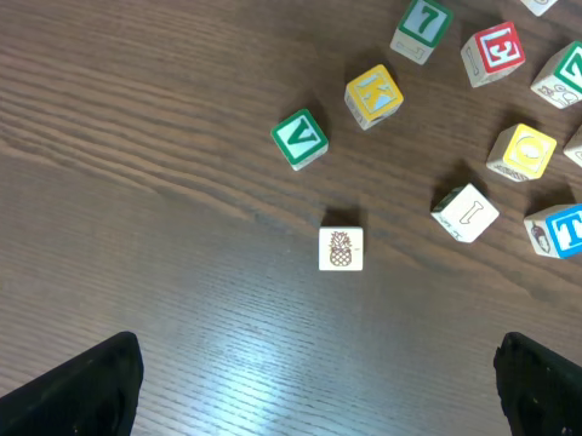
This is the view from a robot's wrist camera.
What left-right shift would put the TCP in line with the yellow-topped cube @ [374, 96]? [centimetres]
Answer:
right by 4.0 cm
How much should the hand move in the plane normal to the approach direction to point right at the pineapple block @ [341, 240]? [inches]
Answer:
right by 0.7 in and down by 2.4 in
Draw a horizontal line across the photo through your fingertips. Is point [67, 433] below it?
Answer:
yes
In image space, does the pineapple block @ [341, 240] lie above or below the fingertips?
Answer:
above
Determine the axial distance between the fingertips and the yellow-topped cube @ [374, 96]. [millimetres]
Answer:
roughly 211 mm
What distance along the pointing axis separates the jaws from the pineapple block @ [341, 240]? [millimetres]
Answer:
roughly 167 mm
